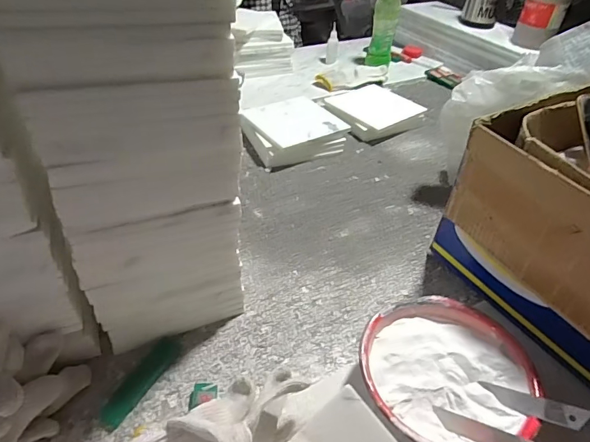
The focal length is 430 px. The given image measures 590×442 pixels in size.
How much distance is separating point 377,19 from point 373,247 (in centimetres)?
69.2

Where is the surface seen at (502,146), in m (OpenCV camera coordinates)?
(0.216, -0.078, 0.449)

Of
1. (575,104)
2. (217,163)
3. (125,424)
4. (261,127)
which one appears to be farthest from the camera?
(261,127)

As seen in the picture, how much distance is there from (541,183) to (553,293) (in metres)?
0.119

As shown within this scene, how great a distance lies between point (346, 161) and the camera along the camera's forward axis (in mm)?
796

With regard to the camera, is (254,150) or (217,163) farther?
(254,150)

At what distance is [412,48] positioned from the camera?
3.957 feet

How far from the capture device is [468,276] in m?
0.554

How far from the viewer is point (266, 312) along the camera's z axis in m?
0.532

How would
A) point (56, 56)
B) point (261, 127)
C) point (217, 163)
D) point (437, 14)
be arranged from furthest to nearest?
1. point (437, 14)
2. point (261, 127)
3. point (217, 163)
4. point (56, 56)

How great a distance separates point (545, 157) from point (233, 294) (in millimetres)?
369

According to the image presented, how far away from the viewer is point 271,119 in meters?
0.806

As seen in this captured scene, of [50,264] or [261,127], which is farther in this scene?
[261,127]

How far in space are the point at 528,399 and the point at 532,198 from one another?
19.2 cm

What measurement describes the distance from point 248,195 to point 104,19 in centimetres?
43.0

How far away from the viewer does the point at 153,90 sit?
0.332 meters

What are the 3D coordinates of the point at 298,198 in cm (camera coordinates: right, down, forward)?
(0.5, -3.8, 71.3)

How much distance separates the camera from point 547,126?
58.6cm

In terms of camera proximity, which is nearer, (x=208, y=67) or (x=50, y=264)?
(x=208, y=67)

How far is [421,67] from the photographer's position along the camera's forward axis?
114.0 cm

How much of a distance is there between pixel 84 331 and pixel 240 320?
0.558 feet

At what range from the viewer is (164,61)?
1.051 ft

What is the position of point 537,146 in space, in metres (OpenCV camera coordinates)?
(0.255, -0.079, 0.454)
